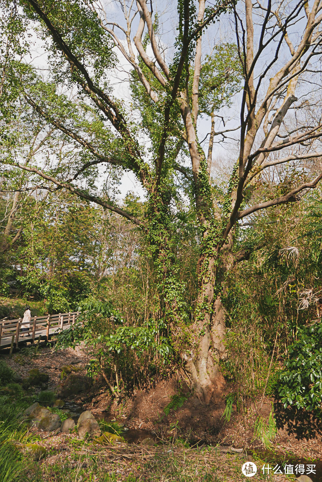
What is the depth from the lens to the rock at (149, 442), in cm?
496.9
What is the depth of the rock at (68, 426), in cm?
496.1
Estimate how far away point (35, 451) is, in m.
3.688
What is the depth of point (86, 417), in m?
5.398
